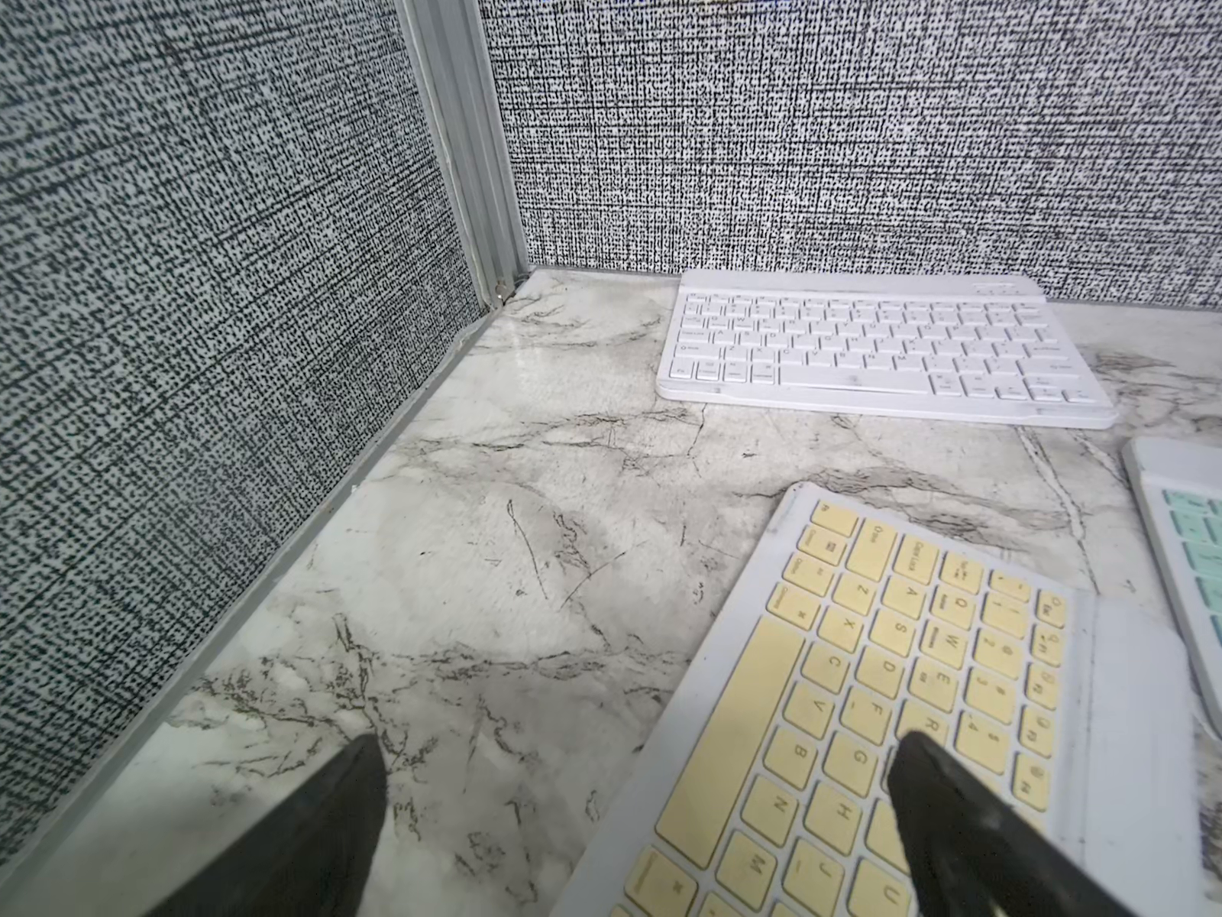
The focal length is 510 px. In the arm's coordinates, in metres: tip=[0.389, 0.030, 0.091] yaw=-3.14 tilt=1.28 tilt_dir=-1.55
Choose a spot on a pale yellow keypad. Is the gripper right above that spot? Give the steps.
Pale yellow keypad: pixel (834, 816)
Going straight down, the gripper lands at: (644, 867)
Offset right in the image ≈ 0.059 m
Offset up in the image ≈ 0.012 m
Image right, in the arm's axes = (cos(yaw), sin(yaw)) = (cos(-3.14), sin(-3.14)) = (-1.000, -0.002)
Image up, in the arm's axes = (-sin(yaw), cos(yaw)) = (0.002, -1.000)
Move = offset right × image right + offset up × image up = 0.059 × (-1.000, -0.002) + 0.012 × (0.002, -1.000) = (-0.059, -0.012) m
Goal = tip + move = (0.389, 0.030) + (-0.059, -0.012) = (0.330, 0.018) m
Distance to move = √((-0.059)² + (-0.012)²) = 0.060 m
Lined up (within 0.02 m)? 0.060 ≥ 0.02, so no
